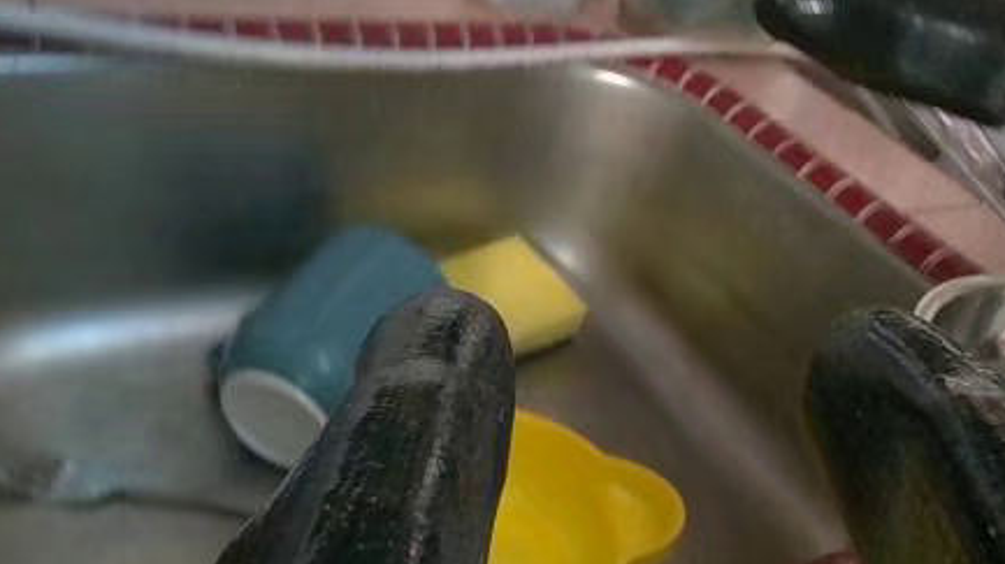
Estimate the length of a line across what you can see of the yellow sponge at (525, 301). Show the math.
Physical size ≈ 7.0 cm
Endpoints: (477, 249), (562, 340)
Apparent size = √((562 - 477)² + (340 - 249)²) = 125 px
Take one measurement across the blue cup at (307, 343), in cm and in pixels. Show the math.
Physical size ≈ 11.0 cm
Endpoints: (234, 433), (398, 235)
Apparent size = √((398 - 234)² + (433 - 235)²) = 257 px
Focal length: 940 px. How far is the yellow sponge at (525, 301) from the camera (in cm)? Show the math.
Distance = focal length × physical size / apparent size = 940 × 7.0 / 125 = 52.6 cm
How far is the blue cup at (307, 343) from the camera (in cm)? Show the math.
Distance = focal length × physical size / apparent size = 940 × 11.0 / 257 = 40.2 cm
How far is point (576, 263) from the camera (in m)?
0.545
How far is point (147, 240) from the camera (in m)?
0.417
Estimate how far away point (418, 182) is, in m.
0.483
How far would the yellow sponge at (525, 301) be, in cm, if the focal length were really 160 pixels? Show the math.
Distance = focal length × physical size / apparent size = 160 × 7.0 / 125 = 9.0 cm
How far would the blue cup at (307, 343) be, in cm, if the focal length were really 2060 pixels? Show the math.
Distance = focal length × physical size / apparent size = 2060 × 11.0 / 257 = 88.2 cm
